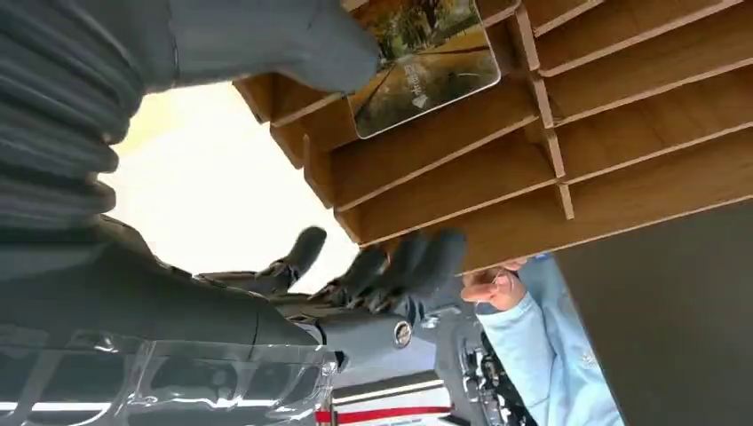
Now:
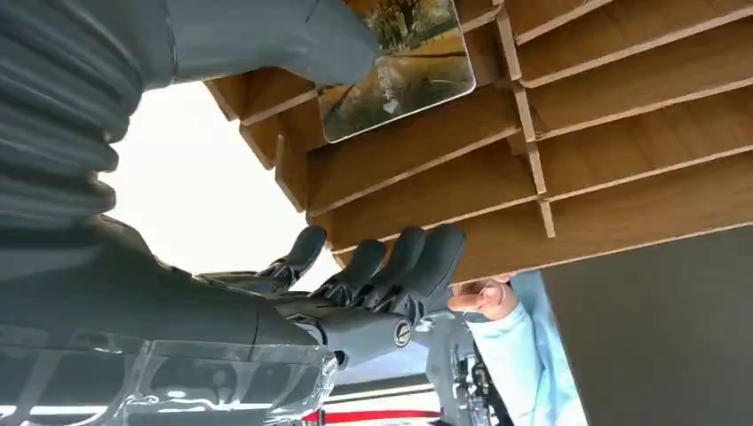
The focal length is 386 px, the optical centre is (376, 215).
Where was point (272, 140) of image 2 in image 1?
[299, 141]
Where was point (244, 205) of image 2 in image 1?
[258, 209]
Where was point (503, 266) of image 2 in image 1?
[521, 250]
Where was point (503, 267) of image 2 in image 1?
[520, 251]
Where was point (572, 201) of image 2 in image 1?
[590, 183]
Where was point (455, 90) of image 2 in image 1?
[481, 82]
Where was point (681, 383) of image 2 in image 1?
[701, 353]
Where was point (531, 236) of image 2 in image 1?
[549, 219]
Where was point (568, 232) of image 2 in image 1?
[587, 213]
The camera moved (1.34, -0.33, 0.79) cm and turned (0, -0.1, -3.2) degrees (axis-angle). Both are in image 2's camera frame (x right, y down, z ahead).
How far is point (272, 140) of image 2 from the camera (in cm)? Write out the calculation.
Same point in image 1: (299, 141)
Lens distortion: small
Corrected for the turn = (299, 141) rotated by (0, 0.1, 3.2) degrees = (304, 137)
Shift in x = 304 − 272 = 32 px
Pixels from centre = 304 − 376 = -72 px
Depth = (focal length × move right − pixels from centre × move ahead) / shift = (386 × 1.34 − (-72) × 0.79) / 32 = (517.24 − (-56.88)) / 32 = 574.12 / 32 = 17.9 cm
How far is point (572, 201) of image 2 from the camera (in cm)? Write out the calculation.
Same point in image 1: (590, 183)
Lens distortion: small
Corrected for the turn = (590, 183) rotated by (0, 0.1, 3.2) degrees = (592, 195)
Shift in x = 592 − 572 = 20 px
Pixels from centre = 592 − 376 = 216 px
Depth = (focal length × move right − pixels from centre × move ahead) / shift = (386 × 1.34 − 216 × 0.79) / 20 = (517.24 − 170.64) / 20 = 346.6 / 20 = 17.3 cm
